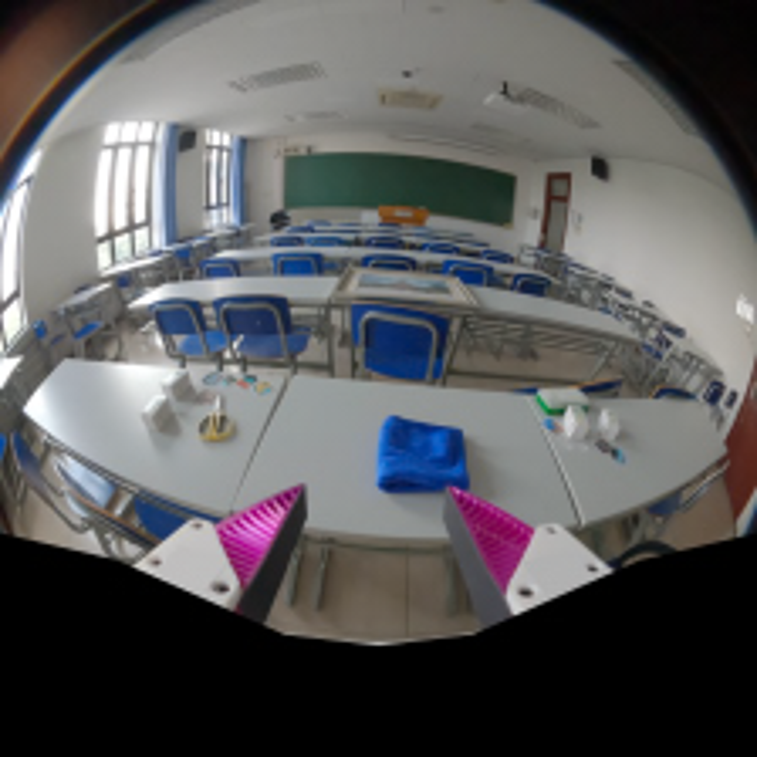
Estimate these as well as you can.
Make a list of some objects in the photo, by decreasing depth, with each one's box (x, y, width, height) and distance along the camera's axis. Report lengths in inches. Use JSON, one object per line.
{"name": "green chalkboard", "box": [284, 152, 233, 74], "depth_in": 218.3}
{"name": "orange wooden podium", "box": [378, 206, 51, 20], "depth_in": 204.3}
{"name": "brown door", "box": [541, 172, 30, 81], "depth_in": 171.5}
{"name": "blue chair", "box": [270, 253, 54, 24], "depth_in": 79.9}
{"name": "blue chair", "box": [443, 260, 50, 27], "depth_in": 78.8}
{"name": "blue chair", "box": [510, 274, 41, 23], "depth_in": 76.8}
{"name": "blue chair", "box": [199, 257, 41, 23], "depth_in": 75.0}
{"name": "blue chair", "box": [362, 253, 54, 17], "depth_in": 74.8}
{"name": "blue chair", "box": [213, 294, 98, 78], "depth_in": 49.9}
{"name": "blue chair", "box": [149, 297, 81, 75], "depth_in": 48.2}
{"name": "blue chair", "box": [351, 304, 98, 78], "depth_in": 45.6}
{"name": "blue folded towel", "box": [378, 416, 92, 77], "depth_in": 19.3}

